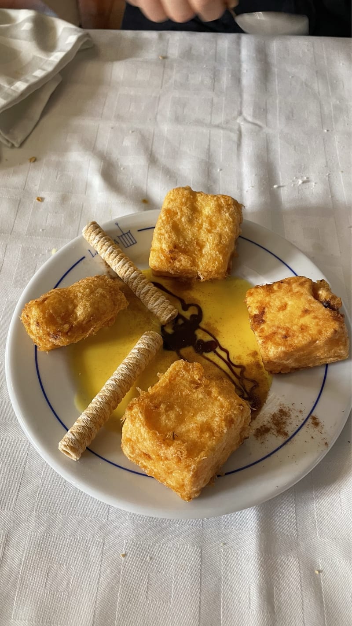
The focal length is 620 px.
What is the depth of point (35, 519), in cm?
41.5
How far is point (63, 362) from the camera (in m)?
0.451
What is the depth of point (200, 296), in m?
0.490
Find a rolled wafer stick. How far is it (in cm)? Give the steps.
Pixel: (110, 395)
Endpoints: (66, 455), (157, 333)
Apparent size = √((157 - 66)² + (455 - 333)²) = 152 px
Actual size ≈ 10.4 cm
Distance = focal length · actual size / apparent size = 620 · 10.4 / 152 = 42.4 cm
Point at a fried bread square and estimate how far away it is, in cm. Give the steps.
Pixel: (185, 428)
Endpoints: (148, 474), (224, 378)
Apparent size = √((224 - 148)² + (474 - 378)²) = 122 px
Actual size ≈ 7.9 cm
Distance = focal length · actual size / apparent size = 620 · 7.9 / 122 = 40.1 cm
